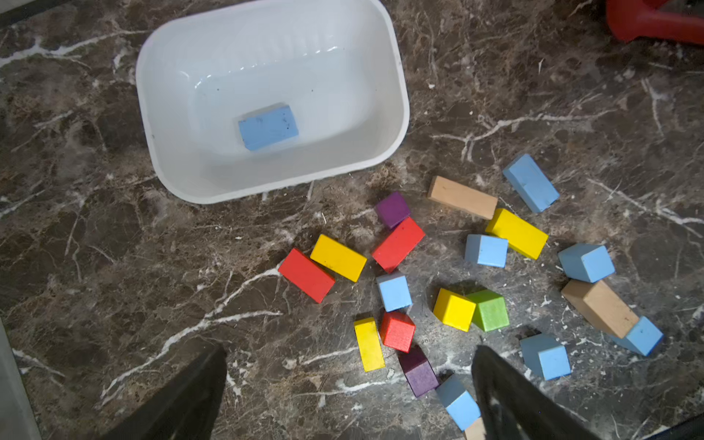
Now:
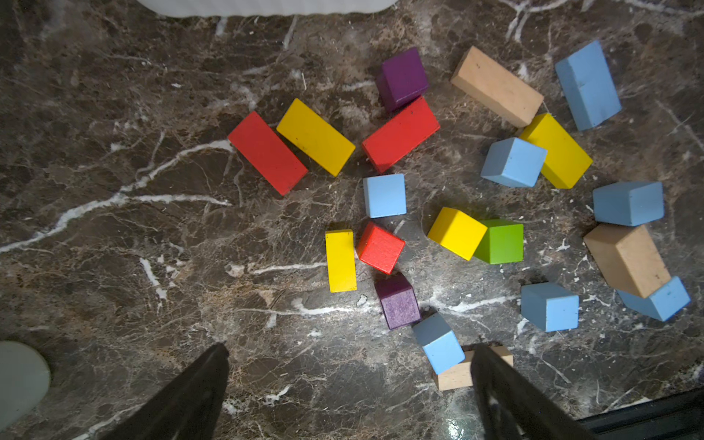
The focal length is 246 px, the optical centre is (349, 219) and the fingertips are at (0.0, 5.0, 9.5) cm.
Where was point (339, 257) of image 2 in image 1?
[367, 343]
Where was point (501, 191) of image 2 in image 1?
[484, 268]
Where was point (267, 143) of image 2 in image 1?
[305, 269]
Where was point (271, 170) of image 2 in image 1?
[310, 287]
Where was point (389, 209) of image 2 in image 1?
[398, 304]
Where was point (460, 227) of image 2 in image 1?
[455, 306]
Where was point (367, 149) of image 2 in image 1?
[375, 259]
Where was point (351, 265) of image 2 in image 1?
[377, 346]
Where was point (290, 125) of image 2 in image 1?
[319, 254]
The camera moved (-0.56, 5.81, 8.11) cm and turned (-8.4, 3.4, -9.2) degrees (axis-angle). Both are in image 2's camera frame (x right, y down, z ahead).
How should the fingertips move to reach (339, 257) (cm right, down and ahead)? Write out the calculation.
Match in image 1: (367, 343)
Lens distortion: small, but non-square pixels can throw off triangulation
Estimated depth ≈ 21.3 cm
Right of the camera ≈ -0.9 cm
Down from the camera ≈ 3.1 cm
Offset = (right, down, depth) - fingertips = (-0.9, 3.1, 21.3) - (0.0, 5.0, 9.5) = (-0.9, -1.9, 11.8) cm
Is that point where the fingertips would close? no
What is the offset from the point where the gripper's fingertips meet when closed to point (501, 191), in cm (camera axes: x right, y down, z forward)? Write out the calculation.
Match in image 1: (484, 268)
Lens distortion: small, but non-square pixels can throw off triangulation
Estimated depth ≈ 22.9 cm
Right of the camera ≈ 14.1 cm
Down from the camera ≈ -2.4 cm
Offset = (right, down, depth) - fingertips = (14.1, -2.4, 22.9) - (0.0, 5.0, 9.5) = (14.1, -7.4, 13.4) cm
Is that point where the fingertips would close? no
